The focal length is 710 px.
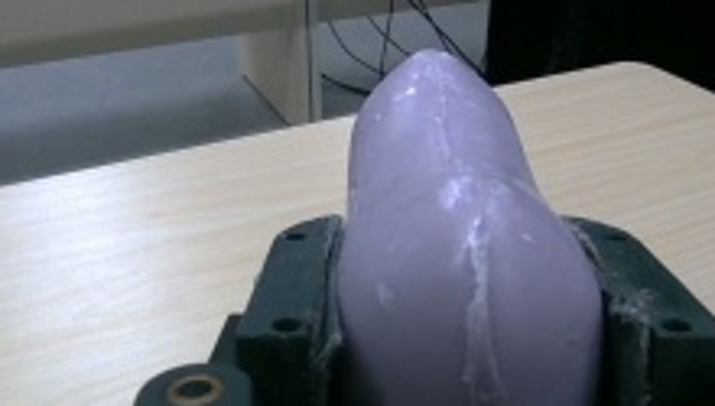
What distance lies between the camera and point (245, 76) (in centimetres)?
243.1

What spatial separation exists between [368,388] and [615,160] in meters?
0.490

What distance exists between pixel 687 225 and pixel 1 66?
5.021 ft

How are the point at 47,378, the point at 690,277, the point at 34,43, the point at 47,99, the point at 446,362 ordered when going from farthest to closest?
1. the point at 47,99
2. the point at 34,43
3. the point at 690,277
4. the point at 47,378
5. the point at 446,362

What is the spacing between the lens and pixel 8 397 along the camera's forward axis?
33.0cm

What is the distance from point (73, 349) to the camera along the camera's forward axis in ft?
1.172

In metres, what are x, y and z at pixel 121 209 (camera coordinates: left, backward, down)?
(0.155, -0.471, 0.005)

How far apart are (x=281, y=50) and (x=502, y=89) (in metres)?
1.412

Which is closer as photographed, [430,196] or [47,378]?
[430,196]

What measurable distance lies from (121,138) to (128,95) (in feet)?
0.989

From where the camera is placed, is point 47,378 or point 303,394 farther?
point 47,378

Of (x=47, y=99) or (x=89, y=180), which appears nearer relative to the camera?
(x=89, y=180)

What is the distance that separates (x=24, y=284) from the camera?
40.4cm

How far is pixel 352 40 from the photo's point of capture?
1978 mm

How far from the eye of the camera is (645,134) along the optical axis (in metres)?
0.561

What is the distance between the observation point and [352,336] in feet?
0.253

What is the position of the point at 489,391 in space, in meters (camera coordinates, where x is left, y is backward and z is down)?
(-0.013, -0.069, 0.019)

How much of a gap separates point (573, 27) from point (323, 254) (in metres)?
1.613

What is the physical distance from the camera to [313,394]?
74 millimetres

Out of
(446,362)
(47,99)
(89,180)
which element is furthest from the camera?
(47,99)

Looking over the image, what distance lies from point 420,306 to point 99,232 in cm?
41.3

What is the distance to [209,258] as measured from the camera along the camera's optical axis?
16.63 inches

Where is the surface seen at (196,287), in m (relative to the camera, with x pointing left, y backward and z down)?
(0.090, -0.398, 0.048)
